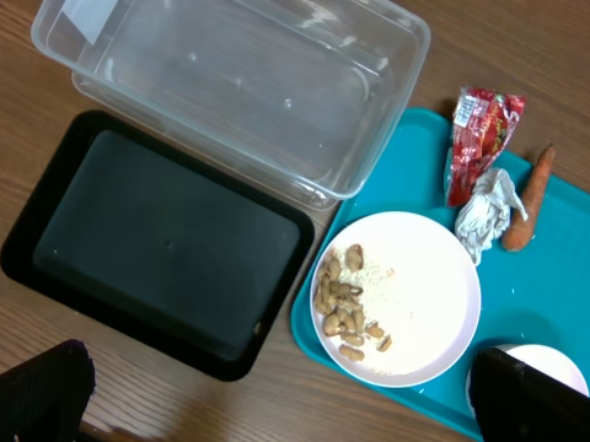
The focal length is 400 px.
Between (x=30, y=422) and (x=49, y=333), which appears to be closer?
(x=30, y=422)

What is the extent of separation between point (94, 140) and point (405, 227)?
0.351m

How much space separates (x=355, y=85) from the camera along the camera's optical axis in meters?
0.456

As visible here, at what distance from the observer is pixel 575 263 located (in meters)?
0.475

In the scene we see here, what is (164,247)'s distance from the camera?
0.425 m

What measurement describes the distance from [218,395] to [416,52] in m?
0.397

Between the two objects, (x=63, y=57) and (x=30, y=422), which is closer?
(x=30, y=422)

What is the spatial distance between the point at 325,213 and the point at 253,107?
142mm

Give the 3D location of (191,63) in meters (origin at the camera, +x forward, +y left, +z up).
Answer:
(0.440, 0.116, 0.176)

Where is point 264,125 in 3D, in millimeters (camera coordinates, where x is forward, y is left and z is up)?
(444, 34, 106)

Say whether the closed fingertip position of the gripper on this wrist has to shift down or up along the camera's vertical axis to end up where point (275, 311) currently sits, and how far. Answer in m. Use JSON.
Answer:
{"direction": "down", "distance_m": 0.063}

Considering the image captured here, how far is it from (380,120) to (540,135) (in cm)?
21.0

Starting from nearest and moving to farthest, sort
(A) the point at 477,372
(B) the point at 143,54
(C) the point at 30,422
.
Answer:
(C) the point at 30,422 < (A) the point at 477,372 < (B) the point at 143,54

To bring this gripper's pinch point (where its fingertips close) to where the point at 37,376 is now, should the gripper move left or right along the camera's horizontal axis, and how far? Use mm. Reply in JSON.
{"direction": "left", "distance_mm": 45}

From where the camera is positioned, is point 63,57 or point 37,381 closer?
point 37,381

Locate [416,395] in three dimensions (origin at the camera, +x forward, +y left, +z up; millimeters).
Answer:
(444, -134, -194)

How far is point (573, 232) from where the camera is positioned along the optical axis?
1.565ft

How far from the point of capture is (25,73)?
42.4 cm

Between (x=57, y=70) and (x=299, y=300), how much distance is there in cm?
36.6

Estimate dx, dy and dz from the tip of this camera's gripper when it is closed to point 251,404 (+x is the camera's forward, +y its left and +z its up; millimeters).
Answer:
(331, 43, -164)

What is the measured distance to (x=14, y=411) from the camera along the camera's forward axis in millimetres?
67

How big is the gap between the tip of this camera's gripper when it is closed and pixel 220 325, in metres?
0.349

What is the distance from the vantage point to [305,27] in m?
0.451

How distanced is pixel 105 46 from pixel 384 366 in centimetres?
46.0

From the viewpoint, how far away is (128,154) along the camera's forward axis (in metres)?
0.427

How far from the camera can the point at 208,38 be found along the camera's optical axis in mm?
443

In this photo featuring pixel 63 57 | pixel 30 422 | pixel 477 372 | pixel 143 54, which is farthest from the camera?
pixel 143 54
